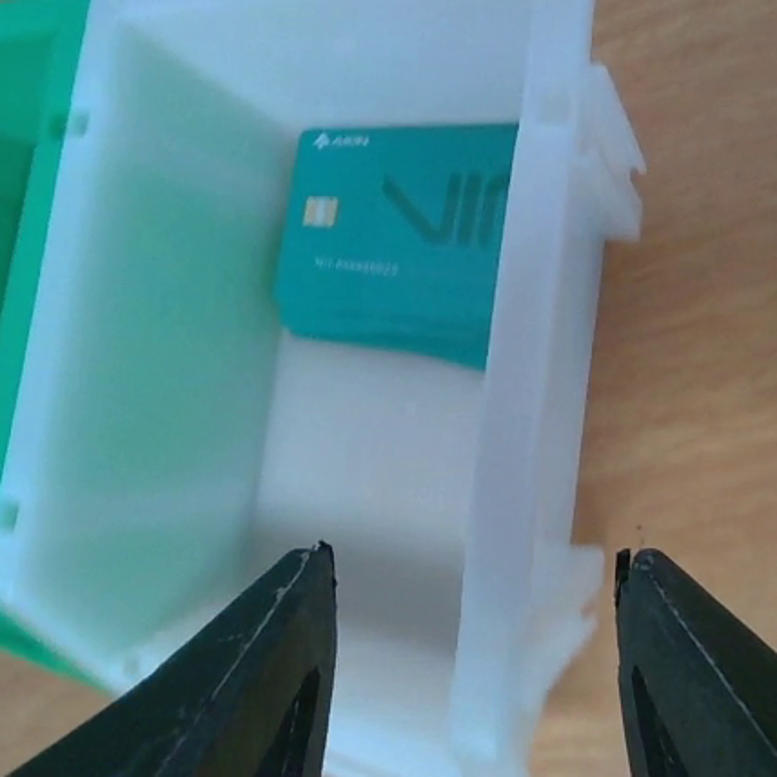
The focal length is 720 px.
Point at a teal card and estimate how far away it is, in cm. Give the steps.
Position in the image: (394, 240)
Edge pixels: (377, 348), (408, 128)
Apparent size = sqrt((408 - 377)^2 + (348 - 128)^2) = 222 px
Physical size: about 6.3 cm
Distance from the camera = focal length * physical size / apparent size = 720 * 6.3 / 222 = 20.4 cm
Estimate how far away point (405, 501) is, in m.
0.20
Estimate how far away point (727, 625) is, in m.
0.07
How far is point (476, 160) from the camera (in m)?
0.19
